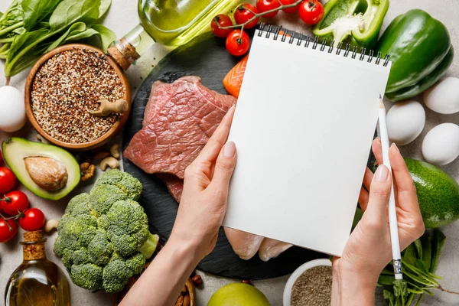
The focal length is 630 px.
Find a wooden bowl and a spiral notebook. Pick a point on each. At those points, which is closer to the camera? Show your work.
Wooden bowl: at (84, 144), depth ≈ 79.5 cm
Spiral notebook: at (304, 138), depth ≈ 67.0 cm
Depths: 67.0 < 79.5
Closer to the camera: spiral notebook
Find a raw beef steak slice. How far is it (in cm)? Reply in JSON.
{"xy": [177, 125], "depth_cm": 80.7}
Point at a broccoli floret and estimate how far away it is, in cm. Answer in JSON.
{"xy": [105, 234], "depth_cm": 77.2}
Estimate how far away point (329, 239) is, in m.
0.675
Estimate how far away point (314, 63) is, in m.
0.665
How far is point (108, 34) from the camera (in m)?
0.822
